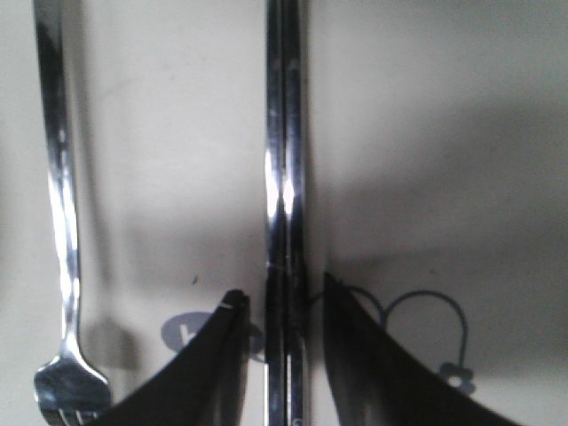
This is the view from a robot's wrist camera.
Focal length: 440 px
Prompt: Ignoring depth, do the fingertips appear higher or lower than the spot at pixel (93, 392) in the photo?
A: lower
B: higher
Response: B

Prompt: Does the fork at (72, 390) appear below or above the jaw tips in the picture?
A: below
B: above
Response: A

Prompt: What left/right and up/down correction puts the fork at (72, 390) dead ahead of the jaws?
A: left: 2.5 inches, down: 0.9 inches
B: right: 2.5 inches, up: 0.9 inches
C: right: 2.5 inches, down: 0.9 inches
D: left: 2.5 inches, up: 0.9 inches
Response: A

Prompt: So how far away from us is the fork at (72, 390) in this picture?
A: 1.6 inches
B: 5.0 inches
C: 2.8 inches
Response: B

